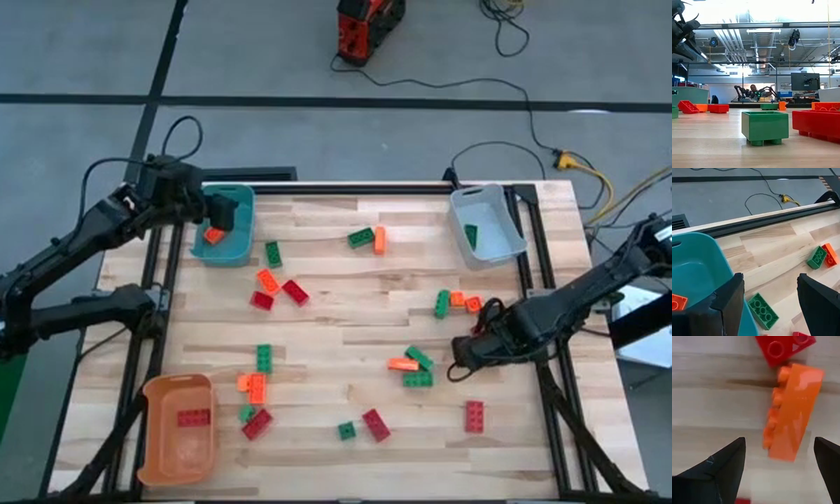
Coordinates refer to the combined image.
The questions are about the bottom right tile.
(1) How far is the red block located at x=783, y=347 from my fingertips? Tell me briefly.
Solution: The separation between the fingertips and the red block located at x=783, y=347 measures 64 millimeters.
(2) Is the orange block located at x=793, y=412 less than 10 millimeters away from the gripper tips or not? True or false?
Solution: False
